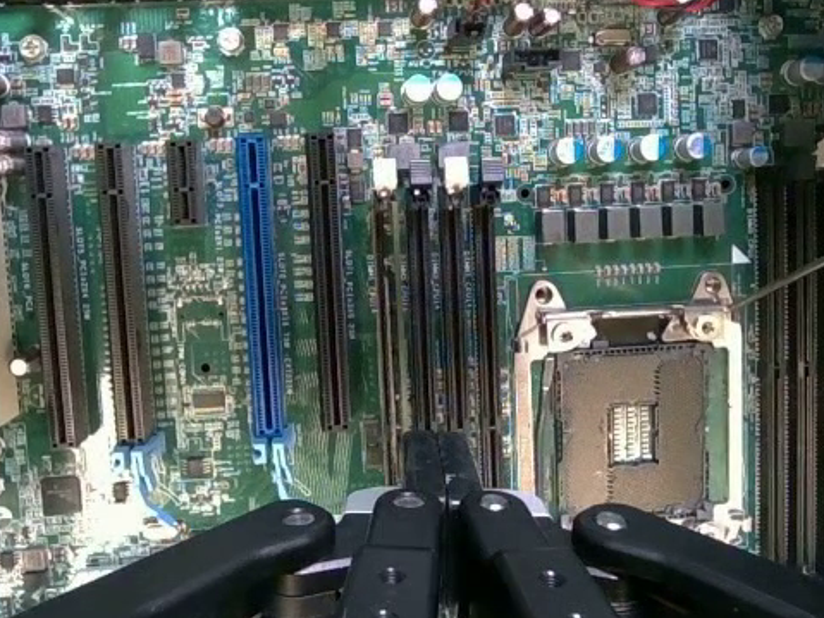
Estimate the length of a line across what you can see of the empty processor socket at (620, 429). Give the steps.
Physical span ≈ 4.9 cm
Opposite edges: (559, 429), (704, 429)
Apparent span = 704 - 559 = 145 px
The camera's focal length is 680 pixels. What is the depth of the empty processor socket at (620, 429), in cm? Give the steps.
Depth = focal length · physical span / apparent span = 680 · 4.9 / 145 = 23.0 cm
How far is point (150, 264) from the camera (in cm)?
20.9
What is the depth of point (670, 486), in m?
0.222
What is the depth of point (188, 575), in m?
0.087
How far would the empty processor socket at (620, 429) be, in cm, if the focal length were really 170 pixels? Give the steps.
Depth = focal length · physical span / apparent span = 170 · 4.9 / 145 = 5.7 cm
